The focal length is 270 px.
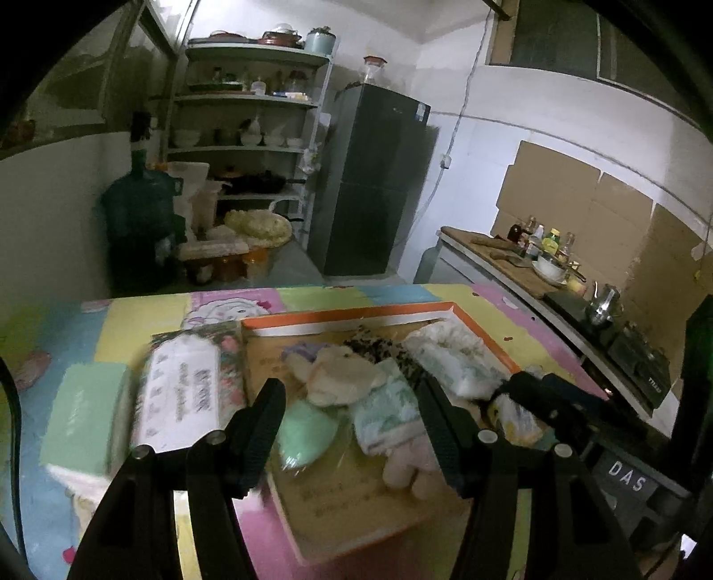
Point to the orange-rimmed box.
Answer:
[476,332]

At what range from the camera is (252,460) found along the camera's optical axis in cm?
7.3

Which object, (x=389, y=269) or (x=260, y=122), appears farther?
(x=389, y=269)

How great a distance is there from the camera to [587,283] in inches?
39.56

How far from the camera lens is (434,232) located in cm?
201.5

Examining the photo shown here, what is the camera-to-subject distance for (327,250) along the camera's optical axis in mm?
1992

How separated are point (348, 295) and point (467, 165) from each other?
174.2 cm

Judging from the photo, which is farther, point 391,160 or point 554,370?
point 391,160

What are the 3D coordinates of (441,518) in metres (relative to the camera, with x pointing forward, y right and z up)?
(0.163, 0.069, -0.164)

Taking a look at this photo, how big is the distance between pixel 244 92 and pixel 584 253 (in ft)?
7.111

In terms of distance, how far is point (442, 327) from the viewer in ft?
1.100

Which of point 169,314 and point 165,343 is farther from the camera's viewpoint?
point 169,314

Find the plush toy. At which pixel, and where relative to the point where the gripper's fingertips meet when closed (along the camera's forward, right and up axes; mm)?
(343, 373), offset (67, -8, -11)

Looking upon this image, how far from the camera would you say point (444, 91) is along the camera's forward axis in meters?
1.572

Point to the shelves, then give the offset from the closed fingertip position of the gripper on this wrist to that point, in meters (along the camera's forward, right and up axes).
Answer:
(250,147), offset (1.315, -0.673, 1.086)

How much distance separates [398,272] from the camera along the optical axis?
2463 mm

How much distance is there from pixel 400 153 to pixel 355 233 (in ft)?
2.316

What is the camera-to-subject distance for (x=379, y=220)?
6.716 feet

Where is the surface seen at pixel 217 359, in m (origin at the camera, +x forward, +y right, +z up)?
(0.184, -0.102, -0.037)

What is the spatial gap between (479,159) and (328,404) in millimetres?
1913
